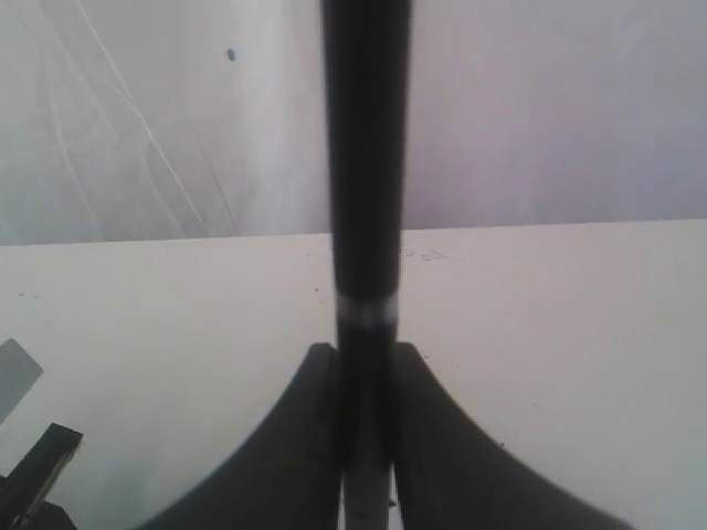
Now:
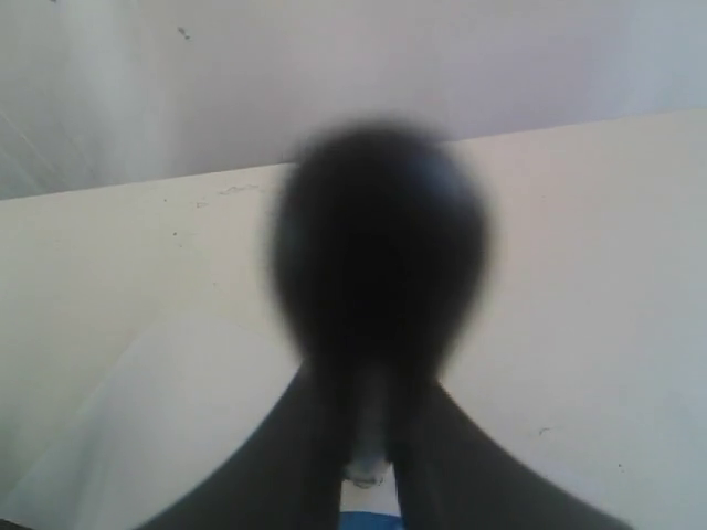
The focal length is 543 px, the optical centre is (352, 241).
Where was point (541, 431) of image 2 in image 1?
out of view
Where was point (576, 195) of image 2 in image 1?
out of view
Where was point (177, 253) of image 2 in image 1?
[316, 309]
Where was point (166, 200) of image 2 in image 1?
[308, 255]
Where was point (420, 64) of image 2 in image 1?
[587, 142]
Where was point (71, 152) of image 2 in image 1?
[218, 203]
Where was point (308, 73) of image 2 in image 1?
[463, 143]
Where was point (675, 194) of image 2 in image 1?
out of view
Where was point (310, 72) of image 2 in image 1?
[466, 142]
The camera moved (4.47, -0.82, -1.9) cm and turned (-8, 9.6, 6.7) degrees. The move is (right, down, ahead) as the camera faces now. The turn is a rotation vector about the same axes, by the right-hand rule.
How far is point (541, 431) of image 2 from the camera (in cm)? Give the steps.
Match in image 1: out of view, so can't triangulate
Estimated depth: about 28.9 cm
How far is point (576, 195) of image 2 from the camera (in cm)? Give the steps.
Match in image 1: out of view, so can't triangulate
Estimated depth: about 39.0 cm
